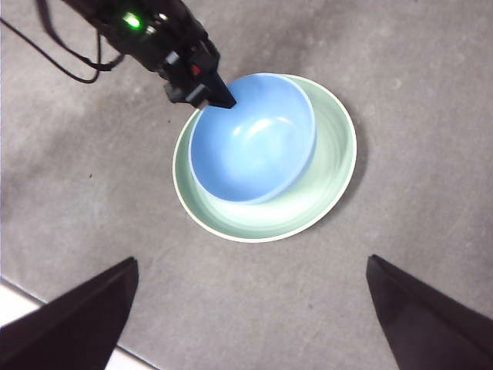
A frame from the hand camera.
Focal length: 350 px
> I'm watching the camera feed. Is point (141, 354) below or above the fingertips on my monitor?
below
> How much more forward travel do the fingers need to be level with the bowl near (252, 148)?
0.277 m
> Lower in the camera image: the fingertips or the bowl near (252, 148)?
the fingertips
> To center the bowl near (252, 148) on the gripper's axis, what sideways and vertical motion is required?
left 0.001 m; down 0.033 m
